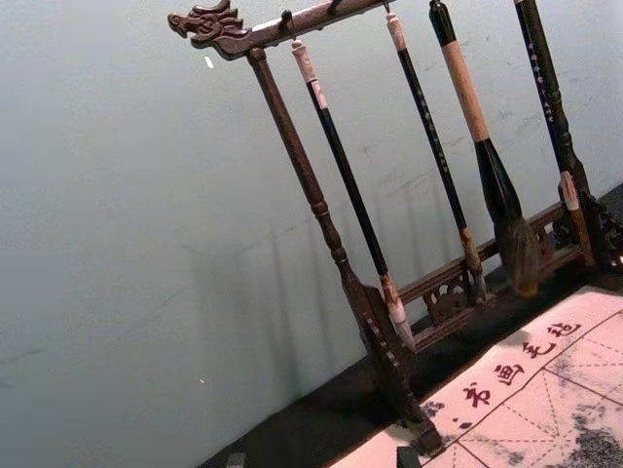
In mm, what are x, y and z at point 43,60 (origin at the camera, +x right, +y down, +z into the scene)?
(-193, -119, 271)

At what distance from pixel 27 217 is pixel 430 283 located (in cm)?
29.0

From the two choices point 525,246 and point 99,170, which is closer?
point 525,246

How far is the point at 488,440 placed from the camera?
209mm

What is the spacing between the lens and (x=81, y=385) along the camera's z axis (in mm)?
290

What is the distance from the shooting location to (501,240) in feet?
0.836

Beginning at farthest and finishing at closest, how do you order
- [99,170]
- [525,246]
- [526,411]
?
[99,170], [525,246], [526,411]

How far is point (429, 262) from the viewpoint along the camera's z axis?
0.391 metres

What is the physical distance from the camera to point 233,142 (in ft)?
1.037

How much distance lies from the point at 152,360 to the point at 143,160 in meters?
0.158

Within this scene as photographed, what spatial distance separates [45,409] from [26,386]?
22 millimetres

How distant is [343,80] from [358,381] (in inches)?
10.13

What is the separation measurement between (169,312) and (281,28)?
0.224 m

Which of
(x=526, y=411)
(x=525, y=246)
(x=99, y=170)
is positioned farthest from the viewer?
(x=99, y=170)

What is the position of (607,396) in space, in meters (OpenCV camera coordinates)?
(0.154, 0.088, 0.199)

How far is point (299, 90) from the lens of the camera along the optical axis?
0.333 metres

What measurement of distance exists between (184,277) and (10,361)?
5.22 inches

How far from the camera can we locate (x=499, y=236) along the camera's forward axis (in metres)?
0.255

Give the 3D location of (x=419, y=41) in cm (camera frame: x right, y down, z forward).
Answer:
(10.5, -18.4, 37.7)

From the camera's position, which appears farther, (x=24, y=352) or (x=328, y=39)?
(x=328, y=39)

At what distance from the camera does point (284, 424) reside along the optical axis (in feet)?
0.958

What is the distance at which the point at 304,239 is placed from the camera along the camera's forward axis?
0.341 meters
